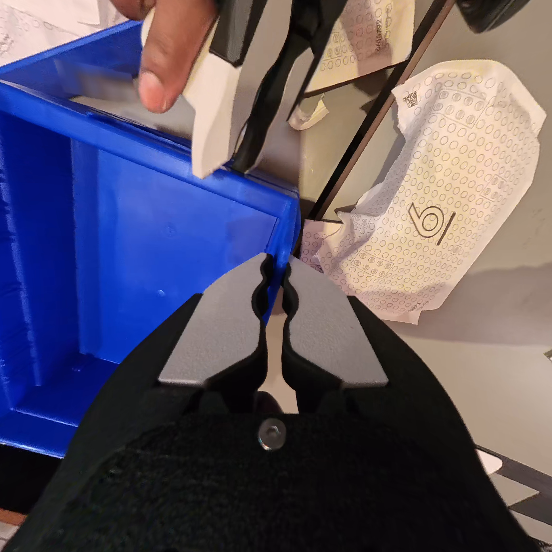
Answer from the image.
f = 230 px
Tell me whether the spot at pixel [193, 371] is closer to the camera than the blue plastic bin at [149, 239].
Yep
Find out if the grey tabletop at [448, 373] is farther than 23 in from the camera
Nope
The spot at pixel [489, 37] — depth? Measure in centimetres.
Somewhere near 19.2 cm.
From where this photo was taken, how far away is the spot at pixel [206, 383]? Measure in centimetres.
6.2 cm.
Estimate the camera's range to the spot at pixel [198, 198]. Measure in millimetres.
About 214 mm.
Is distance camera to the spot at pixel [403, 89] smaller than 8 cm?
Nope
